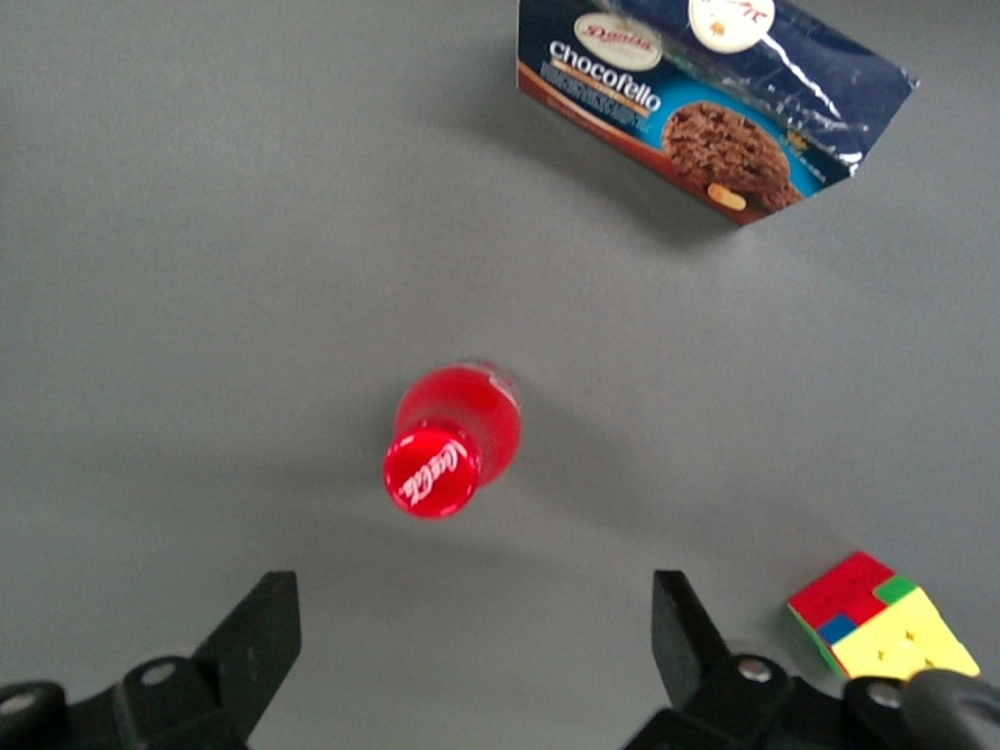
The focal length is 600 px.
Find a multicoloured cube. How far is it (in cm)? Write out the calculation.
Location: (878, 614)
Opposite edges: (836, 670), (930, 602)
Span in pixels = √((930 - 836)² + (670 - 602)²) = 116 px
Physical span ≈ 6.0 cm
Distance = focal length · physical span / span in pixels = 600 · 6.0 / 116 = 31.0 cm
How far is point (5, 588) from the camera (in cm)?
37.1
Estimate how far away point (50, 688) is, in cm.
10.8
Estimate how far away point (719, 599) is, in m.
0.367
